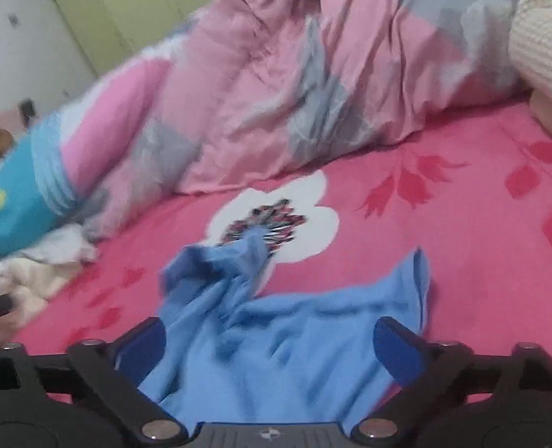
Looking at this photo, what's the depth of the point at (498, 323)?
[A] 11.7 cm
[B] 22.3 cm
Answer: [B] 22.3 cm
How far does the camera sit from the point at (220, 13)?
[A] 45.3 cm
[B] 68.9 cm
Answer: [B] 68.9 cm
Could you estimate how far the point at (78, 232) is from the camera?
[A] 72.3 cm
[B] 125.1 cm
Answer: [A] 72.3 cm
